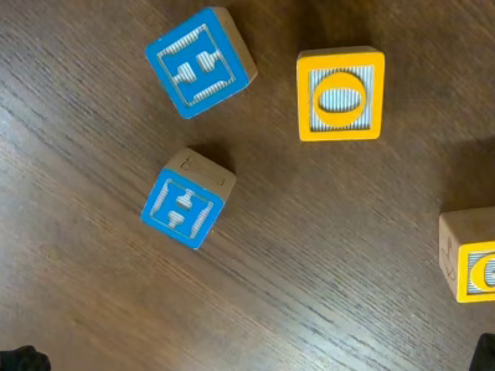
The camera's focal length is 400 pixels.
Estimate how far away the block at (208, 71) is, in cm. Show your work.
Actual size ≈ 2.9 cm
Edges: (182, 25), (224, 100)
Size in the image = √((224 - 182)² + (100 - 25)²) = 86 px
Distance from the camera = focal length · actual size / size in the image = 400 · 2.9 / 86 = 13.5 cm
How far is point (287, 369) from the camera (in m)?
0.253
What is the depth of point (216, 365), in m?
0.260
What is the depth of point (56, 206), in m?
0.222
